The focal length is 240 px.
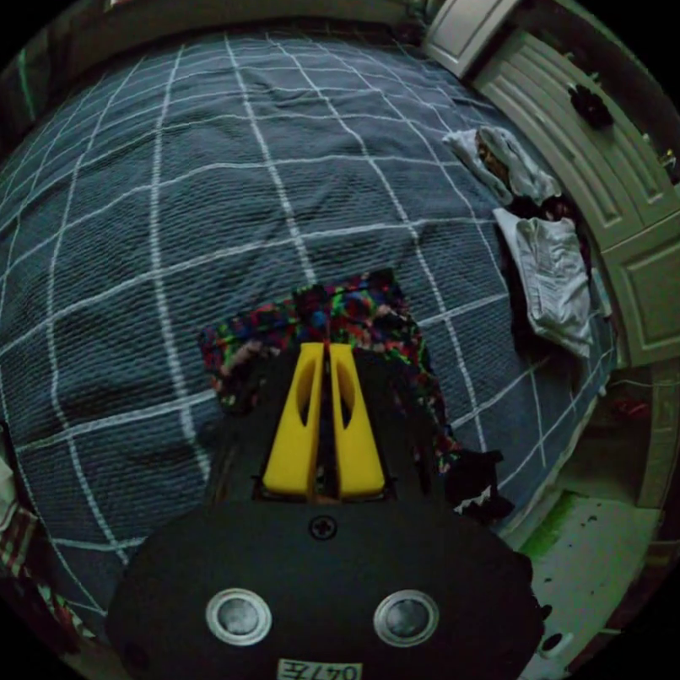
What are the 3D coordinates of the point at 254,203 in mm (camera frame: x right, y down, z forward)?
(-144, -235, 353)

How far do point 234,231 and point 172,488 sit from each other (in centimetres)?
39.6

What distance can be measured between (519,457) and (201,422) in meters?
0.65

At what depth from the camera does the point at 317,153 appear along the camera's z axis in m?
0.42

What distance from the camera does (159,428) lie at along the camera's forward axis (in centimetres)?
24.9

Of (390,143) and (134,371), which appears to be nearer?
(134,371)

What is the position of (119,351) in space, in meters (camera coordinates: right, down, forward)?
(-0.313, 0.014, 0.247)

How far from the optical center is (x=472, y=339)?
17.15 inches

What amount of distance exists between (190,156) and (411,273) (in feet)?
1.63

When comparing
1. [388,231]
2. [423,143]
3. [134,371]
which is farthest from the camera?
[423,143]

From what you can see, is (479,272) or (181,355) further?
(479,272)

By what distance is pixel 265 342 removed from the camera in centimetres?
30.8

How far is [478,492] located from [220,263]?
0.61m

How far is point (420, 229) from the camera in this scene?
44.5 centimetres

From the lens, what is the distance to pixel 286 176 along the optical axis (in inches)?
15.15

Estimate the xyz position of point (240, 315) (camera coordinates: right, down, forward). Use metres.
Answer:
(-0.140, -0.036, 0.315)

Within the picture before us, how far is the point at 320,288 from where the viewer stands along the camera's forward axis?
350 mm

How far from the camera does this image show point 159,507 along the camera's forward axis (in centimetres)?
22.2

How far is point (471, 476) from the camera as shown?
363 millimetres

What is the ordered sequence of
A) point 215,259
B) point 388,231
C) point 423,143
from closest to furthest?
point 215,259 → point 388,231 → point 423,143

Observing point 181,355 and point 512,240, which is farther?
point 512,240

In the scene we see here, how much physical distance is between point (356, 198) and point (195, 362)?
404 millimetres

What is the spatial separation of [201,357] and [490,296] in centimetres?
57.1
